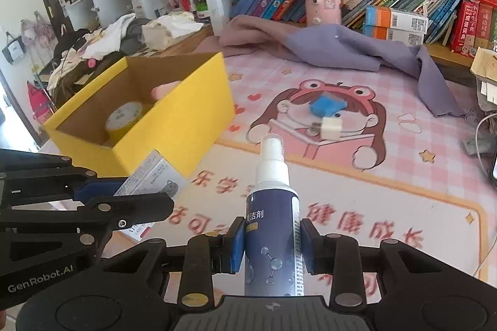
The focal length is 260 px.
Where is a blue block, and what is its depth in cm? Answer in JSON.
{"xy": [326, 106], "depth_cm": 40.7}
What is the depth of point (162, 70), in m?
0.418
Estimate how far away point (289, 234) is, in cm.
12.8
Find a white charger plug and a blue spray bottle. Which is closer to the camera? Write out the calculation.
White charger plug: pixel (331, 128), depth ≈ 35.7 cm
Blue spray bottle: pixel (273, 230), depth ≈ 12.8 cm
Comparison: 12.8 < 35.7
Closer to the camera: blue spray bottle
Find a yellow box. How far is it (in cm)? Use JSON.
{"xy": [196, 111], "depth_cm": 33.7}
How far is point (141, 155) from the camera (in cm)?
26.0
